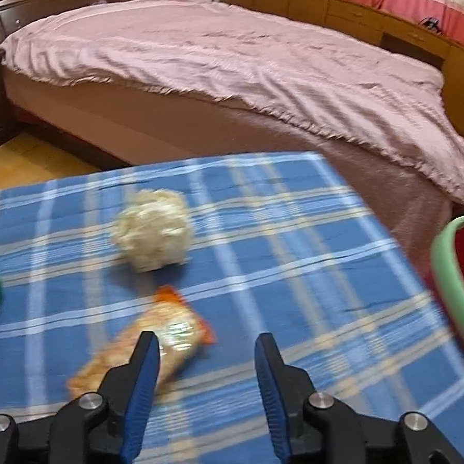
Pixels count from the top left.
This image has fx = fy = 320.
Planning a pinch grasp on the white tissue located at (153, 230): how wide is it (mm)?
My estimate is 59 millimetres.
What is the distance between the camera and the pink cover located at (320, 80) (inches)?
The depth is 28.3 inches.
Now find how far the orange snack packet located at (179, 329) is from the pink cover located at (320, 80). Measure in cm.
That's roughly 80.3 centimetres.
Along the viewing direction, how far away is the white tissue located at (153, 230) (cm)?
20.8 centimetres from the camera.
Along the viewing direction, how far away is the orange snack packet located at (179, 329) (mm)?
It's roughly 187 millimetres from the lens.
